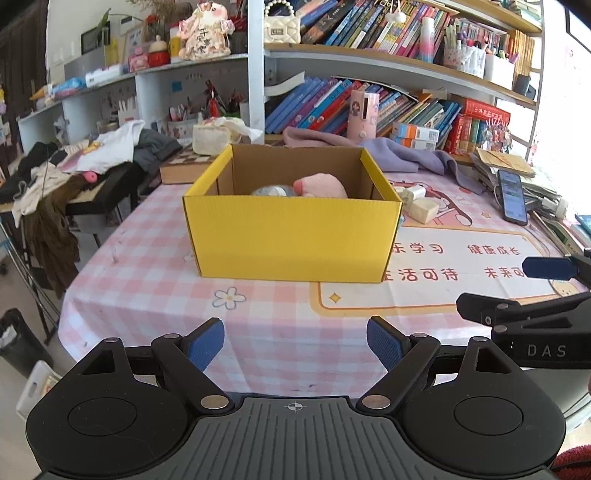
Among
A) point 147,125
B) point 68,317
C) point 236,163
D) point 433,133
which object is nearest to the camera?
point 68,317

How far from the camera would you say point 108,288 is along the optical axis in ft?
1.061

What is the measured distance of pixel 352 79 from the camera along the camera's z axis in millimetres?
707

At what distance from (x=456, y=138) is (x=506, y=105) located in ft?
1.325

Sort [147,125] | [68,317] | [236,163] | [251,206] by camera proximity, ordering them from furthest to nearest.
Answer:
[147,125], [236,163], [68,317], [251,206]

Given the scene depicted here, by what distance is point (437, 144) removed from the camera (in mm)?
789

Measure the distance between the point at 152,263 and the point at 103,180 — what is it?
1.434ft

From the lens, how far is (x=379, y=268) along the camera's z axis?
33.6 centimetres

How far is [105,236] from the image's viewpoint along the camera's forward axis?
3.448ft

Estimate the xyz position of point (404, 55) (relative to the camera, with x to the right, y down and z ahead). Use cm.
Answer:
(32.8, -60.8, 63.0)

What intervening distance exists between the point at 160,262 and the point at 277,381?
0.244 metres

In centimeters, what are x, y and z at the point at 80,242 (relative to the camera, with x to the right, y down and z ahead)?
(-107.1, -6.0, 105.6)

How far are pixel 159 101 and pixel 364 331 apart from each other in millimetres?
1034

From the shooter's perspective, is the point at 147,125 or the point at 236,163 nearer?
the point at 236,163

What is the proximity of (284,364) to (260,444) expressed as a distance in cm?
30.7

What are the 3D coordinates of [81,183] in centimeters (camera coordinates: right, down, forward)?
(-59.3, -19.7, 56.9)

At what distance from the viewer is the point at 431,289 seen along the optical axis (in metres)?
0.342

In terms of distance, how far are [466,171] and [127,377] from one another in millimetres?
980

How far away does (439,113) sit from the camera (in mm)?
729

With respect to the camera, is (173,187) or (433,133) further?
(433,133)

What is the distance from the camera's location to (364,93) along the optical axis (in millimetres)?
642

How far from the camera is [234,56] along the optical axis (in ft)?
2.083
